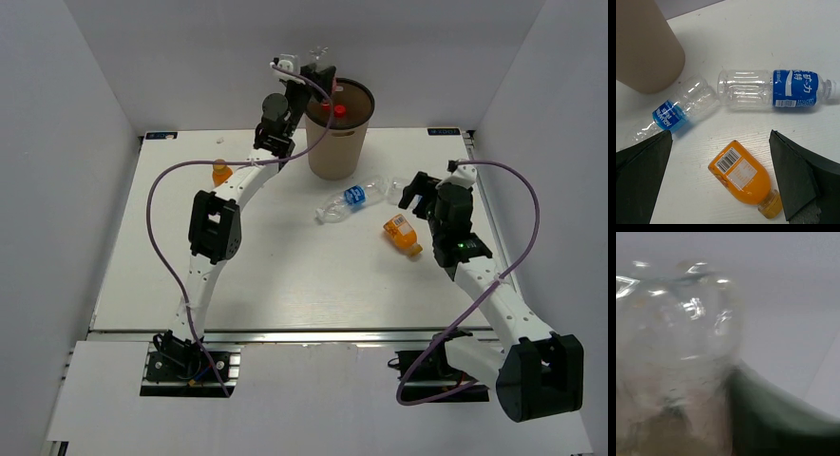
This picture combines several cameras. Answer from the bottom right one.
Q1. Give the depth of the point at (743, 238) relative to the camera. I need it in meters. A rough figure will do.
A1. The depth is 0.37 meters.

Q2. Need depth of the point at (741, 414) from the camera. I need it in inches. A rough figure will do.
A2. The point at (741, 414) sits about 5 inches away.

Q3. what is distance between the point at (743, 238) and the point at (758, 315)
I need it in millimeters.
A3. Around 132 millimeters, point to point.

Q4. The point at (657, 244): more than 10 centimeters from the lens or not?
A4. Yes.

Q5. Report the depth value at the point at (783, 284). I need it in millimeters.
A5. 475 millimeters, roughly.

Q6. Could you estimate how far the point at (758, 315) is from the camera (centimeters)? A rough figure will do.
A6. 47 centimeters.

